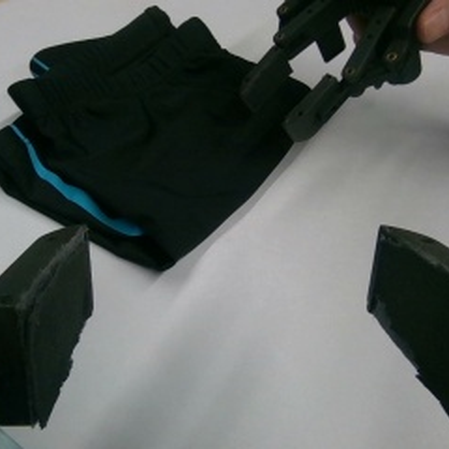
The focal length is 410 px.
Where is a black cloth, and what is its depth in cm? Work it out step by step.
Pixel: (137, 135)
Edge pixels: (31, 62), (248, 196)
Size in pixels = sqrt((248 - 31)**2 + (196 - 62)**2) = 255 px
Actual size ~ 18.6 cm
Distance = focal length * actual size / size in pixels = 410 * 18.6 / 255 = 29.9 cm
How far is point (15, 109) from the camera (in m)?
0.303
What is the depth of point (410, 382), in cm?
21.1
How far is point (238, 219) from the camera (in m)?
0.265
